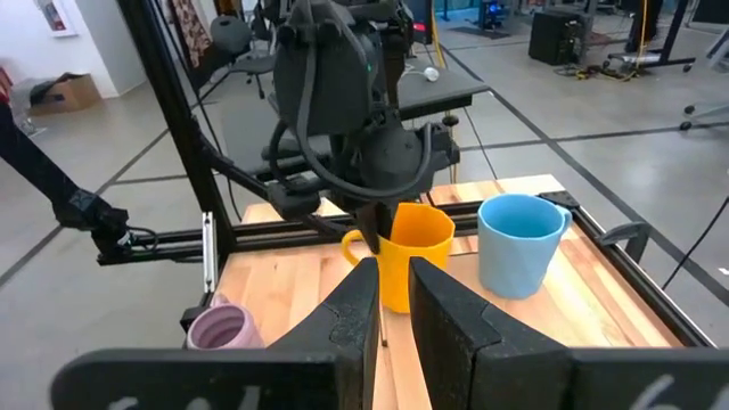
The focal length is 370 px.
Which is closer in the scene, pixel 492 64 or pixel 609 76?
pixel 609 76

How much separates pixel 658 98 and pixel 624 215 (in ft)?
6.889

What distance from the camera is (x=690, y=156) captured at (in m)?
2.494

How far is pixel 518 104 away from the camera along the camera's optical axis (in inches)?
140.51

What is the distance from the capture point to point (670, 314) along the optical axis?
534mm

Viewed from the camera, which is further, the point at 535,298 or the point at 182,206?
the point at 182,206

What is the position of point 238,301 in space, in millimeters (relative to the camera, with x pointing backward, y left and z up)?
(-659, 221, -167)

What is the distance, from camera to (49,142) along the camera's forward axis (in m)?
3.865

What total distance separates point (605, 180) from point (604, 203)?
0.920 feet

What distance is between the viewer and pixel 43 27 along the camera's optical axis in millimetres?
4268

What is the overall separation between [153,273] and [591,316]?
2.116 meters

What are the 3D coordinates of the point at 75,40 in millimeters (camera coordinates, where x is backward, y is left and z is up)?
(-4407, 3461, 2038)

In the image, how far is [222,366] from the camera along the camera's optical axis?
0.114 ft

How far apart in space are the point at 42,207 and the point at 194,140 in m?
3.042

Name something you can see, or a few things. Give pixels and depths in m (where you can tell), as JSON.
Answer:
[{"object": "mug", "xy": [395, 264], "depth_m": 0.383}, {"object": "handle", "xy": [354, 246]}]

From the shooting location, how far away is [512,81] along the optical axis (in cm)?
411.5

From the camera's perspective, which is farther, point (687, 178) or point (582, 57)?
point (582, 57)

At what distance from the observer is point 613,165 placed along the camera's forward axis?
8.183ft
